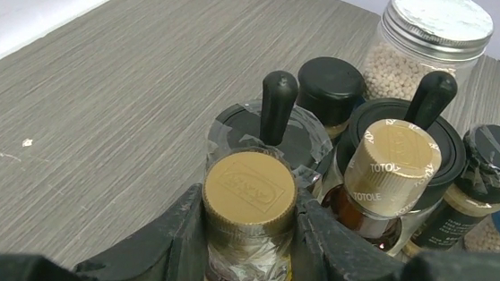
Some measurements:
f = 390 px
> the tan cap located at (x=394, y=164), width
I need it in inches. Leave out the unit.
1.0
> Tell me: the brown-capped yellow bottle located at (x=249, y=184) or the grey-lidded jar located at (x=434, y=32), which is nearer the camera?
brown-capped yellow bottle
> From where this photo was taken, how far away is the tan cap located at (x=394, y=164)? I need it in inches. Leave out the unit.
5.2
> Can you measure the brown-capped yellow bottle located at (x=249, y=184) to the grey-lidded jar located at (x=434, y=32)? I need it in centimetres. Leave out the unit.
14.1
